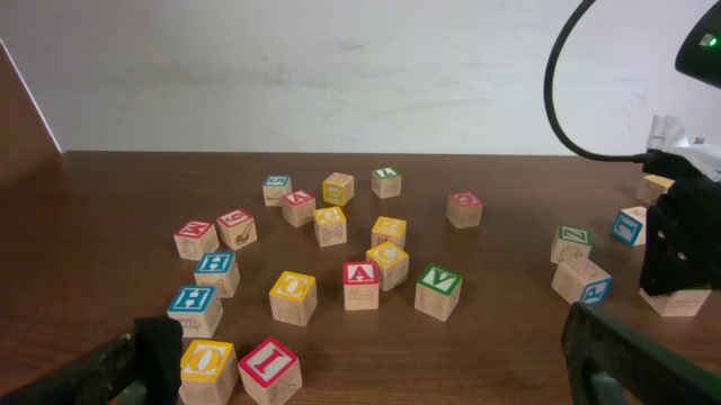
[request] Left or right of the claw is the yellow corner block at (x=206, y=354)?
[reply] left
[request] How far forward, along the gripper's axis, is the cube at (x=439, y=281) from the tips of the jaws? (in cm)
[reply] 17.8 cm
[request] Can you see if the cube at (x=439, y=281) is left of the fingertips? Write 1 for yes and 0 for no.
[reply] 0
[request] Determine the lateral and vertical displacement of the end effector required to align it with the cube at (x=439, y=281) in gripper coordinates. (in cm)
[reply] right by 6.7 cm; down by 12.4 cm
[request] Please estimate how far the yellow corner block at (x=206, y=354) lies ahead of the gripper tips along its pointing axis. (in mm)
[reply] 106 mm
